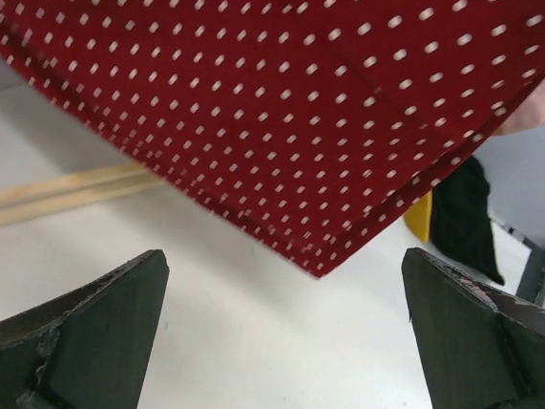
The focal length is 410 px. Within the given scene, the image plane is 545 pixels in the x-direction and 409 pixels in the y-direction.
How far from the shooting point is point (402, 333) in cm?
48.7

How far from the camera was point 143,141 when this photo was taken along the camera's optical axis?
0.836 feet

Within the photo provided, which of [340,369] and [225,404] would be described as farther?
[340,369]

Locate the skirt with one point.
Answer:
[289, 100]

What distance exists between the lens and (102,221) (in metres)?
0.469

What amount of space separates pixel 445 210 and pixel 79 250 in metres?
0.512

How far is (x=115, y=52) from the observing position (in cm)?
22.2

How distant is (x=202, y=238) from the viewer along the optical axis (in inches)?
19.44

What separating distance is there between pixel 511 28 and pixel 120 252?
16.12 inches

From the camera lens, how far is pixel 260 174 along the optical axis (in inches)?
9.57

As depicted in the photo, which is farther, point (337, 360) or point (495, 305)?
point (337, 360)

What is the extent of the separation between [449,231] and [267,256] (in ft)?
0.957

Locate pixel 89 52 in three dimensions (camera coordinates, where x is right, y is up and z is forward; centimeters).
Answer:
(-9.9, 8.3, 22.7)

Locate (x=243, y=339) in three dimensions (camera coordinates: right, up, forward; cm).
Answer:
(-2.9, -13.9, 42.6)

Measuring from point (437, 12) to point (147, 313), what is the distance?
154 millimetres

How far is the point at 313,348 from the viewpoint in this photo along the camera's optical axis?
17.36 inches

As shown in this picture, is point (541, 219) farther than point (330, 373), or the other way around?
point (541, 219)

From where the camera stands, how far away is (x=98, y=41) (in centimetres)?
22.2
